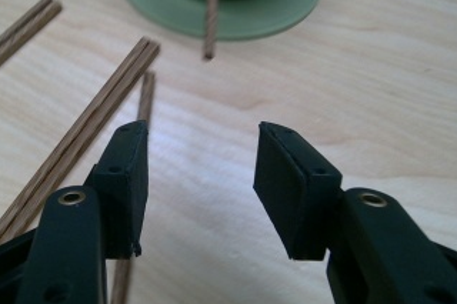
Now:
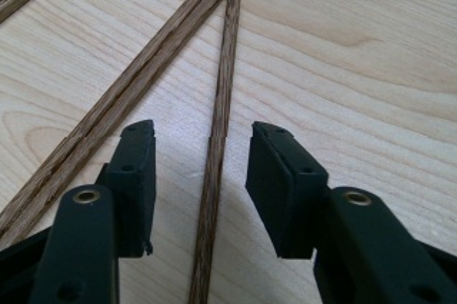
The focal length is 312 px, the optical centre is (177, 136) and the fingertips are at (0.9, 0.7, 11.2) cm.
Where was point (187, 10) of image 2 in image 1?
[109, 90]
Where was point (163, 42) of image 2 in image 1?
[88, 120]
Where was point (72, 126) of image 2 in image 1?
[11, 199]
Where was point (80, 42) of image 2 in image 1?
[20, 122]
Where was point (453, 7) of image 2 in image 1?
[331, 68]
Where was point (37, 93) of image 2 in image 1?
out of view
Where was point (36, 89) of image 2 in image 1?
out of view
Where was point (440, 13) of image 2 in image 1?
[320, 74]
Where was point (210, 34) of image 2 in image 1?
[129, 109]
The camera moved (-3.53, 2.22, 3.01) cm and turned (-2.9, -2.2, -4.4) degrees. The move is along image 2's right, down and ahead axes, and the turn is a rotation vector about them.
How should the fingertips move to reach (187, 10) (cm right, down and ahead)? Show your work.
Match in image 1: (109, 90)
Lens distortion: small
Corrected for the turn = (109, 90) rotated by (2.9, 2.2, 4.4) degrees = (125, 69)
Parallax in x = 125 - 187 = -62 px
Pixels from centre = 125 - 177 = -52 px
Depth = (focal length * move right - pixels from centre * move ahead) / parallax = (312 * (-3.53) - (-52) * 3.01) / (-62) = (-1101.36 - (-156.52)) / (-62) = -944.84 / (-62) = 15.2 cm
Right of the camera = (x - centre x) * depth / focal length = (187 - 177) * 15.2 / 312 = 0.5 cm
Down from the camera = (y - centre y) * depth / focal length = (10 - 136) * 15.2 / 312 = -6.1 cm
Offset = (right, down, depth) - fingertips = (0.5, -6.1, 15.2) - (0.9, 0.7, 11.2) = (-0.4, -6.8, 4.0) cm
Is that point where the fingertips would close? no
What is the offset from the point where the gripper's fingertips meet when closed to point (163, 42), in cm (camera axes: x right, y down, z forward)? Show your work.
Match in image 1: (88, 120)
Lens distortion: small
Corrected for the turn = (88, 120) rotated by (2.9, 2.2, 4.4) degrees = (103, 98)
Parallax in x = 103 - 163 = -60 px
Pixels from centre = 103 - 177 = -74 px
Depth = (focal length * move right - pixels from centre * move ahead) / parallax = (312 * (-3.53) - (-74) * 3.01) / (-60) = (-1101.36 - (-222.74)) / (-60) = -878.62 / (-60) = 14.6 cm
Right of the camera = (x - centre x) * depth / focal length = (163 - 177) * 14.6 / 312 = -0.7 cm
Down from the camera = (y - centre y) * depth / focal length = (42 - 136) * 14.6 / 312 = -4.4 cm
Offset = (right, down, depth) - fingertips = (-0.7, -4.4, 14.6) - (0.9, 0.7, 11.2) = (-1.6, -5.1, 3.4) cm
Is that point where the fingertips would close? no
